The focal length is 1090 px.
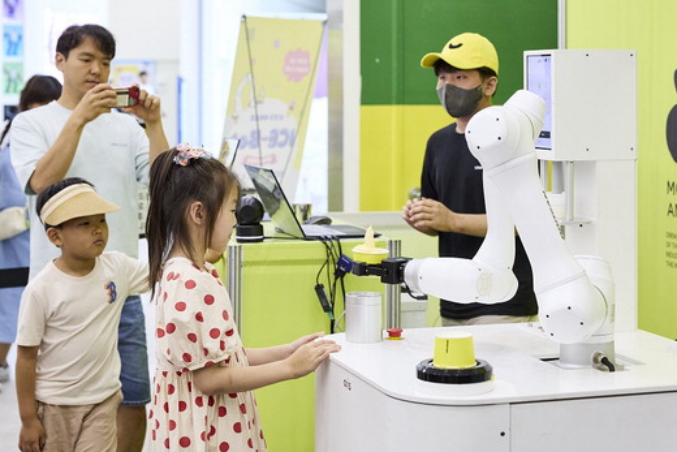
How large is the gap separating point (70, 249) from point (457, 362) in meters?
1.35

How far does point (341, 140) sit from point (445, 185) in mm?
1833

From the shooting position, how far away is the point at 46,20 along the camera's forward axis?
11.4 m

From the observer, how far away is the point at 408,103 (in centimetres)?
496

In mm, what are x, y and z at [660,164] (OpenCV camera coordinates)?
(998, -190, 3380)

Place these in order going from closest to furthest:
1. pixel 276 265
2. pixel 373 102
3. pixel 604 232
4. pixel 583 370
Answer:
pixel 583 370, pixel 604 232, pixel 276 265, pixel 373 102

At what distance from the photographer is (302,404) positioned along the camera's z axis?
322 centimetres

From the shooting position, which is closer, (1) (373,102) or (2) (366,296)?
(2) (366,296)

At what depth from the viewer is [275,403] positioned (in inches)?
126

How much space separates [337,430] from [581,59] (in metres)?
0.98

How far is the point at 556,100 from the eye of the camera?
7.92ft

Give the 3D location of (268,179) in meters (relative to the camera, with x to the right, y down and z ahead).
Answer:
(-0.21, -0.14, 3.33)

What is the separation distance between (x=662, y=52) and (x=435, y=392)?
189 cm

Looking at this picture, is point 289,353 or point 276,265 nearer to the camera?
point 289,353

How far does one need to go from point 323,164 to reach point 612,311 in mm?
3719

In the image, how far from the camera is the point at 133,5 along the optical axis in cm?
1306

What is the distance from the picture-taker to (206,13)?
323 inches

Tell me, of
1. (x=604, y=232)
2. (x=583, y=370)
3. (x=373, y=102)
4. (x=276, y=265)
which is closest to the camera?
(x=583, y=370)

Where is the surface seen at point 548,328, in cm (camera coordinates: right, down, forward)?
(40, 19, 206)

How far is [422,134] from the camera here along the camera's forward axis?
4.96m

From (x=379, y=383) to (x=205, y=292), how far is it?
47 centimetres

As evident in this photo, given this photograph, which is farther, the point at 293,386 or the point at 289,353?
the point at 293,386

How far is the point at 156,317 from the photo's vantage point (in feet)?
7.55
